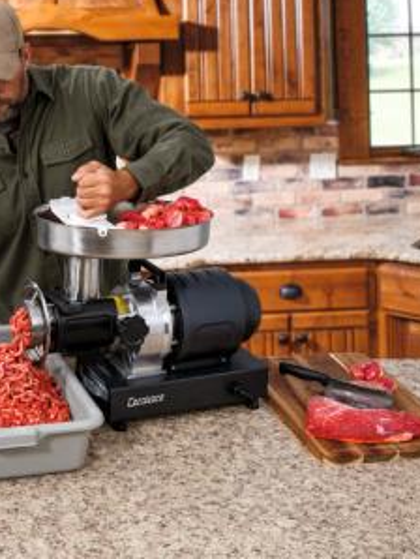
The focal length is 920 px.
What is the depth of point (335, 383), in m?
1.66
